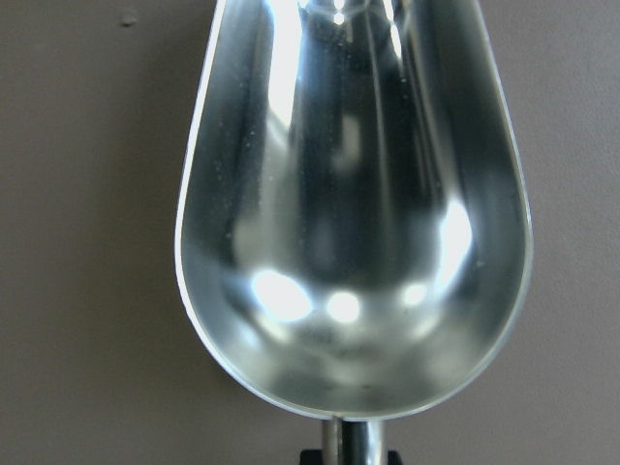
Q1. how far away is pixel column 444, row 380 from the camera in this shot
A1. 0.123 meters

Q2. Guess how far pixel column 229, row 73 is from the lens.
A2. 0.139 meters

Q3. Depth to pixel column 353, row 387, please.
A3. 0.126 meters

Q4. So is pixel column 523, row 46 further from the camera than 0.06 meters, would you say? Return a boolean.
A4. true

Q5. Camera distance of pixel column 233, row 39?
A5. 0.139 meters

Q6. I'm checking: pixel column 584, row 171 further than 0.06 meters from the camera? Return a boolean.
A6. true

